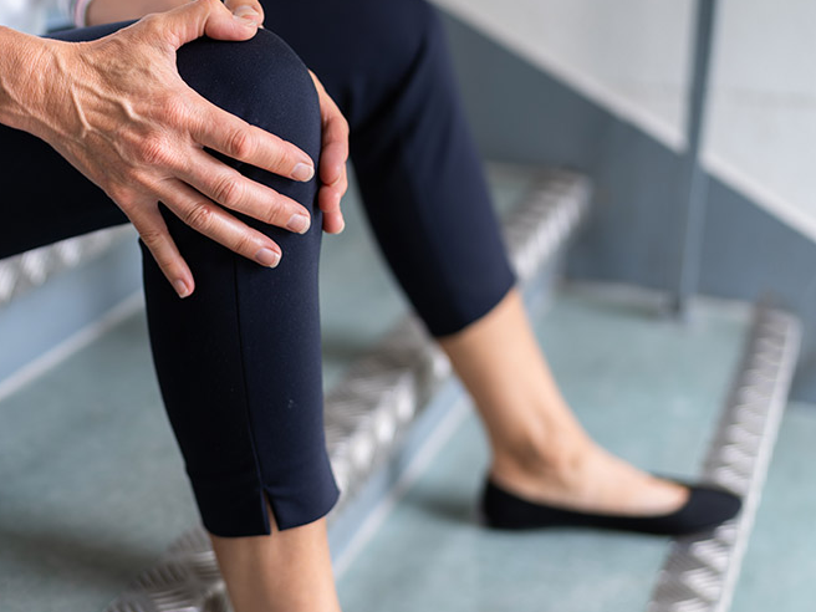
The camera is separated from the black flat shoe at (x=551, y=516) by 5.7 ft.
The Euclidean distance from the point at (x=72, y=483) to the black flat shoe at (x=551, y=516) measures 1.4 ft.
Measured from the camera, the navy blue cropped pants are 4.4 ft away.
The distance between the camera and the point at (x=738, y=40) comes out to 6.8 ft.
